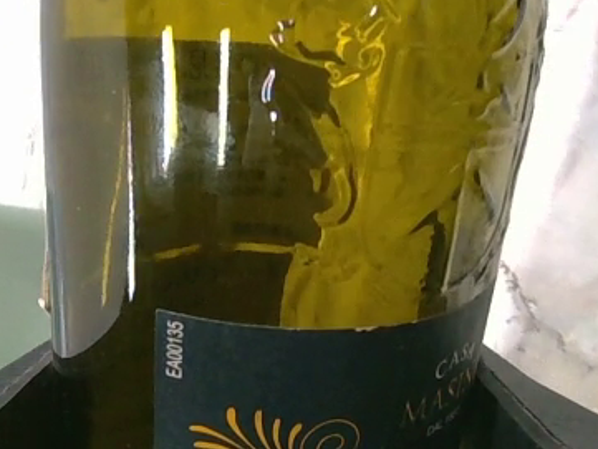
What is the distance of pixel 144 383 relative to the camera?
0.289 feet

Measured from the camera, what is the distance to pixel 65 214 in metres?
0.09

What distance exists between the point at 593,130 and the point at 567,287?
59 mm

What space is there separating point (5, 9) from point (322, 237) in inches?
23.80

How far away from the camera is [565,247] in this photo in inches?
9.62

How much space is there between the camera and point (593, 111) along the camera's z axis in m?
0.24

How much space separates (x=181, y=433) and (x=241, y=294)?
2.2 centimetres

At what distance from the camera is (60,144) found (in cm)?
9.0

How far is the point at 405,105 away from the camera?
0.08 m

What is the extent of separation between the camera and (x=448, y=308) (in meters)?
0.09

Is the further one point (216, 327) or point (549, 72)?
point (549, 72)

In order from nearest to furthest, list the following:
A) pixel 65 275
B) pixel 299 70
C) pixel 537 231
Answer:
pixel 299 70, pixel 65 275, pixel 537 231

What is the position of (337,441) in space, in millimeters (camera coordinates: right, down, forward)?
(5, 29, 85)

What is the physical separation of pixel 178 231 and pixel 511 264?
20.4 cm

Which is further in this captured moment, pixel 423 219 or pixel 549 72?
pixel 549 72

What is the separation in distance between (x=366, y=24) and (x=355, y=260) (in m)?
0.03

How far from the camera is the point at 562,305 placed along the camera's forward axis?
9.62 inches

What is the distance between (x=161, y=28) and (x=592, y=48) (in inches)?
8.26

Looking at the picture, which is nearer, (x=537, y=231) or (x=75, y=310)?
(x=75, y=310)

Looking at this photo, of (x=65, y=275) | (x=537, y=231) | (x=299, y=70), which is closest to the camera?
(x=299, y=70)

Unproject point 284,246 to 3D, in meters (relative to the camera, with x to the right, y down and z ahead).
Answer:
(-0.002, 0.003, 0.080)

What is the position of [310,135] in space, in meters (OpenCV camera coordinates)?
(0.001, -0.010, 0.077)

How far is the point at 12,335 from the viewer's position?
432mm
